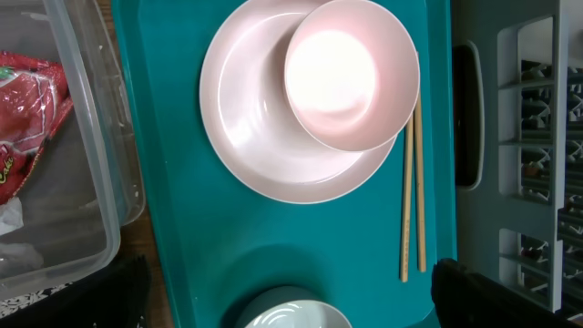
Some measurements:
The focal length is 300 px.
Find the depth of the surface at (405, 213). 31.9 cm
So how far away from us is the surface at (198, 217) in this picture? 26.4 cm
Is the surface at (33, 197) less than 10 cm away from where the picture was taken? no
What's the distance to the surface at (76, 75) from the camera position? 14.1 cm
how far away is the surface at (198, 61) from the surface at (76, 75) 12.0 cm
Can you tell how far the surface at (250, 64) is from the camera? 25.7 cm
